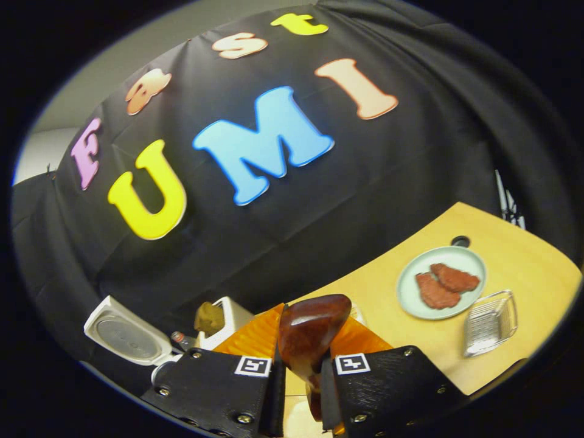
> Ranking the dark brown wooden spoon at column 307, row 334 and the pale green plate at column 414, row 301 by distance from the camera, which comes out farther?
pale green plate
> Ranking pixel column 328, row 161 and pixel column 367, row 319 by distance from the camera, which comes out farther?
pixel column 328, row 161
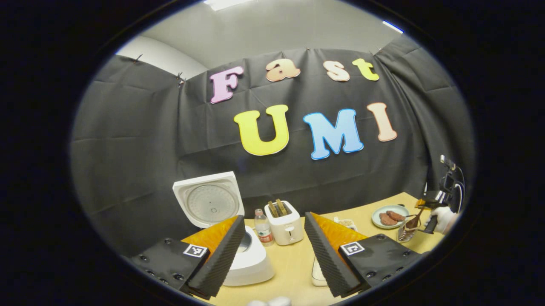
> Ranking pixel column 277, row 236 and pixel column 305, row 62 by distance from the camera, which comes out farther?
pixel column 305, row 62
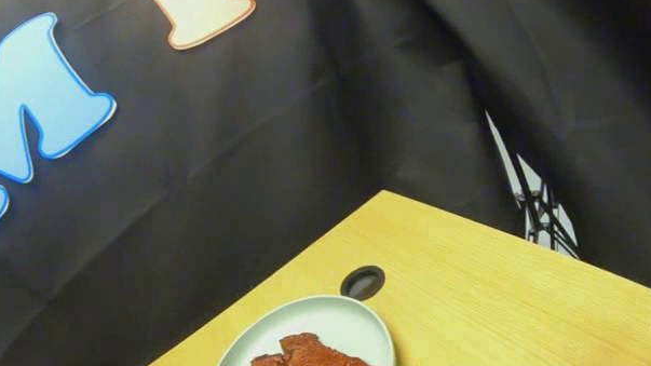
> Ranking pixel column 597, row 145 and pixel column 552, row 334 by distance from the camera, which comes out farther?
pixel column 597, row 145
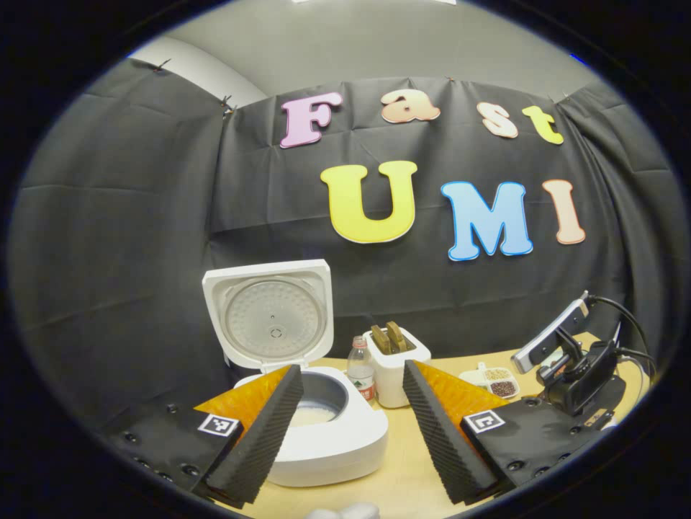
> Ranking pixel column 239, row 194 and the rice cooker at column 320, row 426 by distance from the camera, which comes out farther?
pixel column 239, row 194
